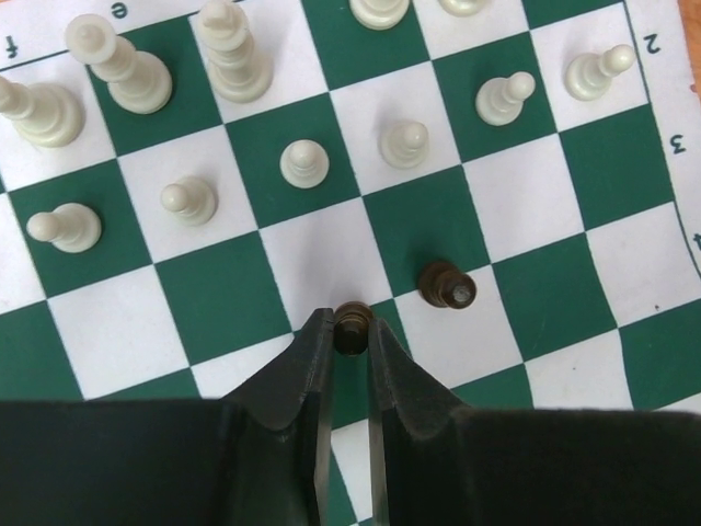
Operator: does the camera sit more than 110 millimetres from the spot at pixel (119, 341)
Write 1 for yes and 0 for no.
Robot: 1
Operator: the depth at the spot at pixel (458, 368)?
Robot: 168 millimetres
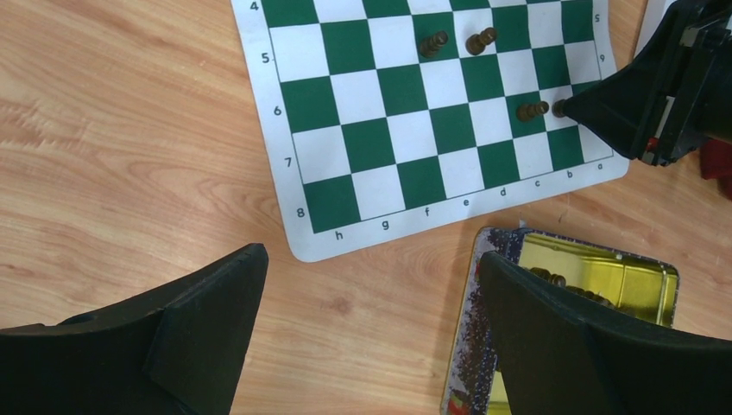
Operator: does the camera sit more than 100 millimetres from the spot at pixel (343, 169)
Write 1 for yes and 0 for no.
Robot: 1
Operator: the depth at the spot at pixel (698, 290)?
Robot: 398 millimetres
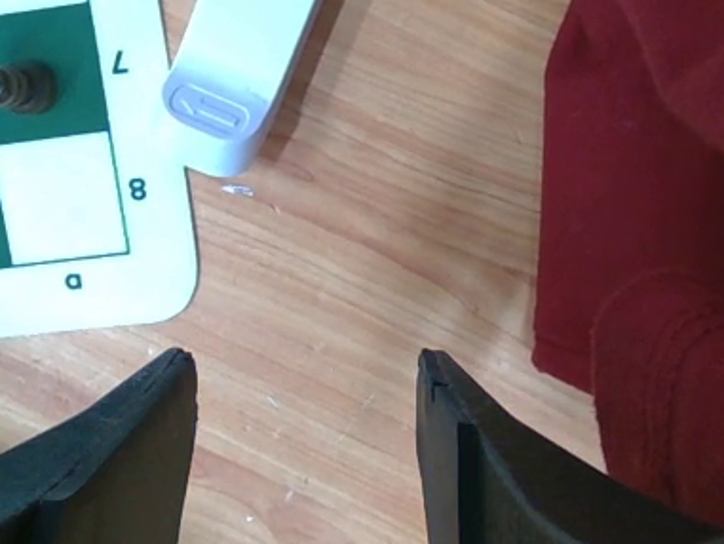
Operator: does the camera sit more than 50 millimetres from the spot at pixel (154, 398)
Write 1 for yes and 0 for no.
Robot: 1
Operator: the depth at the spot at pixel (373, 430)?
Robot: 255 millimetres
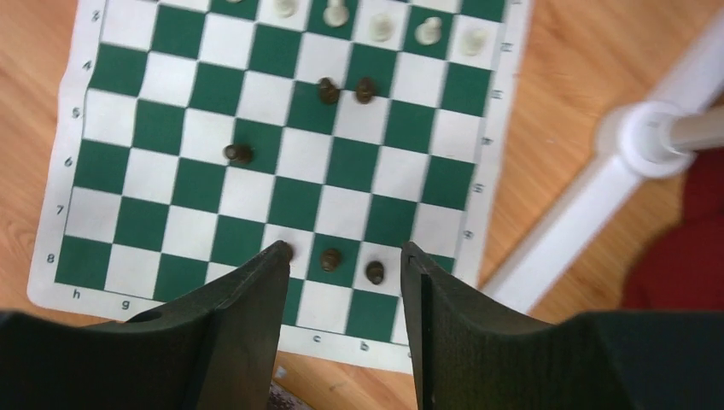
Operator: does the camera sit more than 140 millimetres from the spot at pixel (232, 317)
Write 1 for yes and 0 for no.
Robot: 0
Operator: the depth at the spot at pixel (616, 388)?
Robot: 30 millimetres
